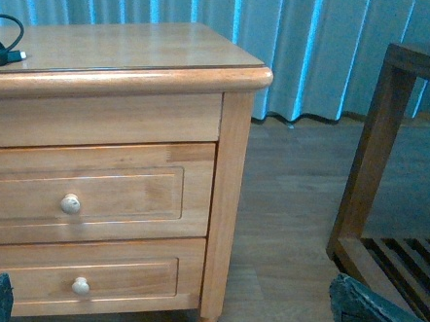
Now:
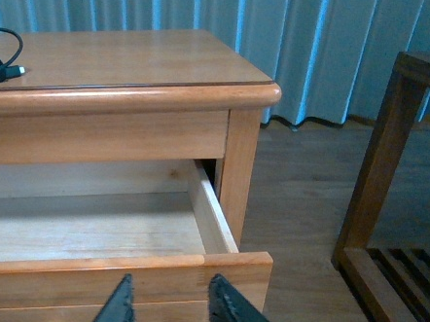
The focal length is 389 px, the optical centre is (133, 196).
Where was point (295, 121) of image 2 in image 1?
[290, 117]
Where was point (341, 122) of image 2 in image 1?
[336, 118]
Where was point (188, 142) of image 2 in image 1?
[183, 124]
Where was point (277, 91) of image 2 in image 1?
[269, 75]
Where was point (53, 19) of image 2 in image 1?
[51, 17]
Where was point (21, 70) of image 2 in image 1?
[22, 55]
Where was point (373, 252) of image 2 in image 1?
[367, 242]
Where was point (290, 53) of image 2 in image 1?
[286, 51]
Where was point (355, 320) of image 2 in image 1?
hidden
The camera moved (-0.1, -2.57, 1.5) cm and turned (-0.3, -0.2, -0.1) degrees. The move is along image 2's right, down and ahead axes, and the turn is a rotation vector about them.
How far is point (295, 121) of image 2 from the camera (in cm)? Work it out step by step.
Match in image 1: (290, 117)
Lens distortion: small
Without the rotation = (290, 117) rotated by (0.3, 0.2, 0.1) degrees = (292, 115)
Parallax in y = 115 - 121 = -6 px, too small to triangulate
Depth: about 165.5 cm
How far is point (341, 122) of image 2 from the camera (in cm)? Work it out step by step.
Match in image 1: (336, 118)
Lens distortion: small
Without the rotation = (336, 118) rotated by (0.3, 0.2, 0.1) degrees = (338, 116)
Parallax in y = 116 - 122 = -6 px, too small to triangulate
Depth: about 165.0 cm
